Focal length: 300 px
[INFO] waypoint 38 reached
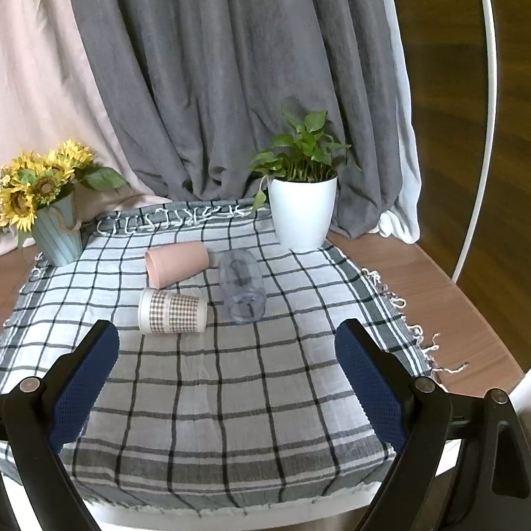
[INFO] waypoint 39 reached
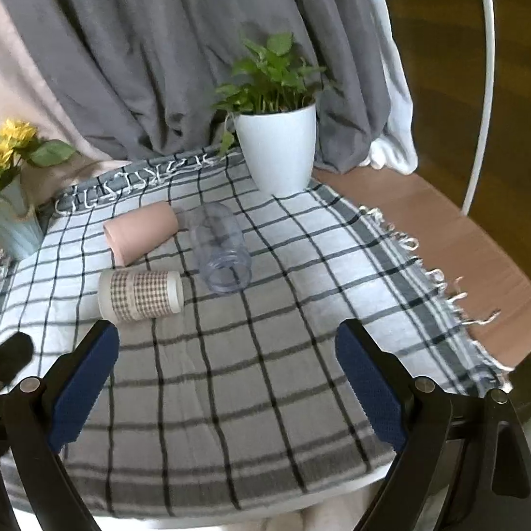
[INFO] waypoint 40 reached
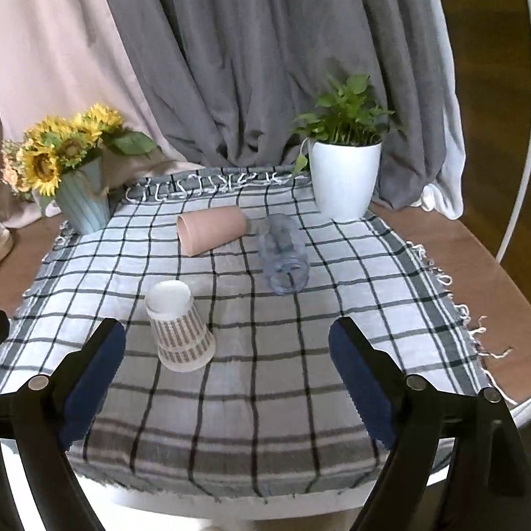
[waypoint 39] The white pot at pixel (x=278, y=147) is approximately 0.122 m in width.
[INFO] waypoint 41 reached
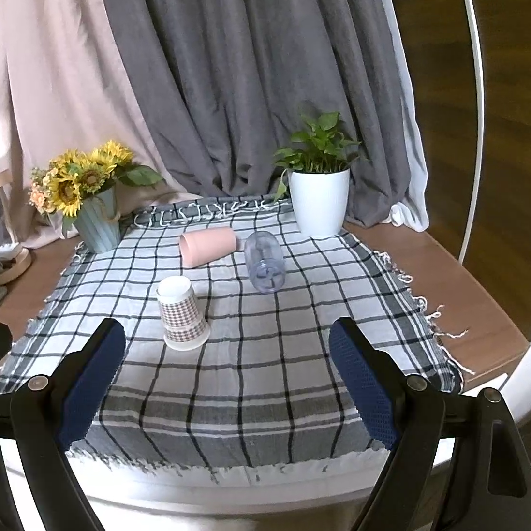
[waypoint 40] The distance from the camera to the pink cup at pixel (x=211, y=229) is 0.488 m.
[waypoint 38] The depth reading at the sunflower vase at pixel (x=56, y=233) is 0.586 m.
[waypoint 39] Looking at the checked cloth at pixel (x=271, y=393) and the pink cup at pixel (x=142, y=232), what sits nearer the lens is the checked cloth.
